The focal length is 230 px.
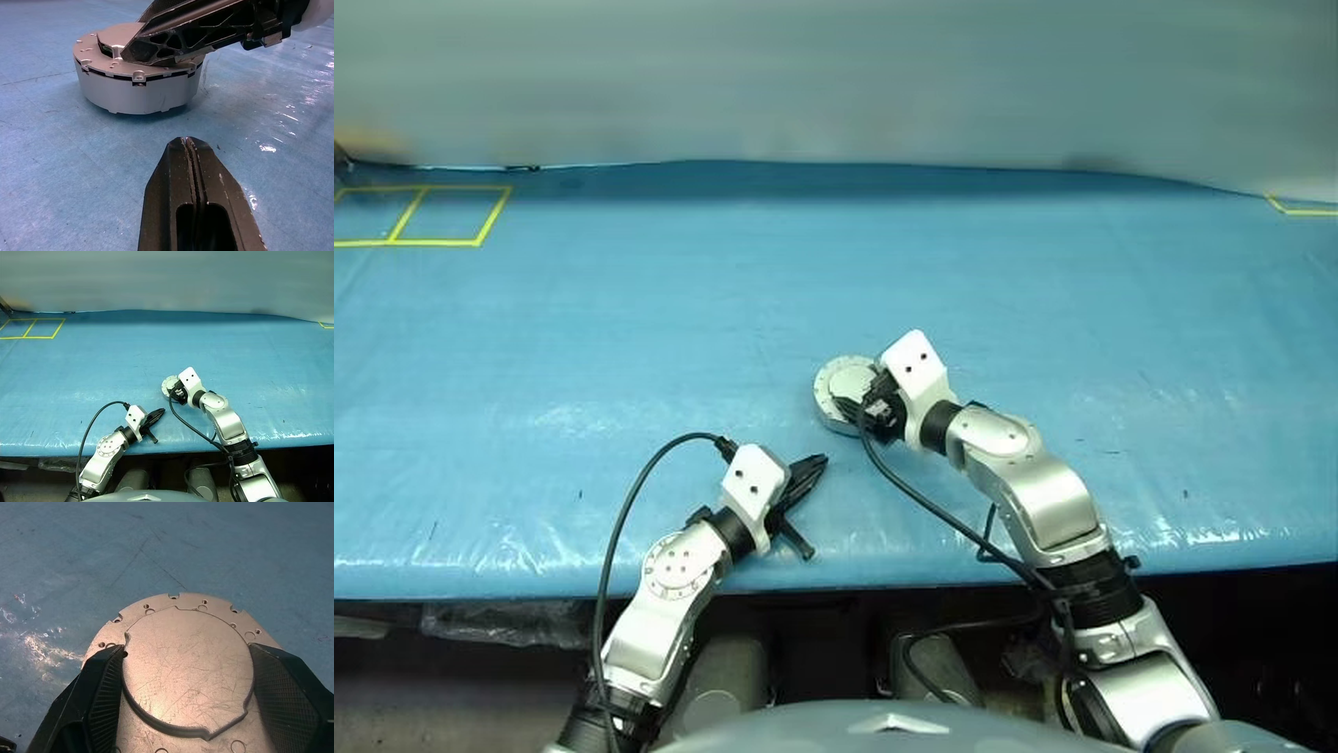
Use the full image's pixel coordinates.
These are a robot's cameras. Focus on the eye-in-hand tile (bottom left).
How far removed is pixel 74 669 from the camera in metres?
0.14

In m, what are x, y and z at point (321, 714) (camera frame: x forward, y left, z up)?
(0.061, -0.040, -0.023)

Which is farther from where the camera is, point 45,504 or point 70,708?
point 45,504

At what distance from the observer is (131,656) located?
10.0 centimetres

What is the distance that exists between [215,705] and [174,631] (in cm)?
3.8

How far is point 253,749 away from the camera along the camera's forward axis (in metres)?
0.08

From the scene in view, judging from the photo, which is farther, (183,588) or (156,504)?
(156,504)

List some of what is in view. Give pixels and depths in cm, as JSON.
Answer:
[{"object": "lid", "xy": [186, 673], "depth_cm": 9.5}]

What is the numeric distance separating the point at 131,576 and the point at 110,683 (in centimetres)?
13.0

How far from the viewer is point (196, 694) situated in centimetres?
8.9

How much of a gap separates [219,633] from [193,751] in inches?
2.01

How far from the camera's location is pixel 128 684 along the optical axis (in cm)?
9.3

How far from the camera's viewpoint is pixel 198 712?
0.280 ft

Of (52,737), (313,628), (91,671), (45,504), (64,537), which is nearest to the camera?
(52,737)

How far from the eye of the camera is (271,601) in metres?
0.19

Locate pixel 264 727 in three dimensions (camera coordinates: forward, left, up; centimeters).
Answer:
(8.8, -3.7, -3.8)

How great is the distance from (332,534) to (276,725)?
259 mm

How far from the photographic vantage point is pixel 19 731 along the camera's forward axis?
0.396 ft
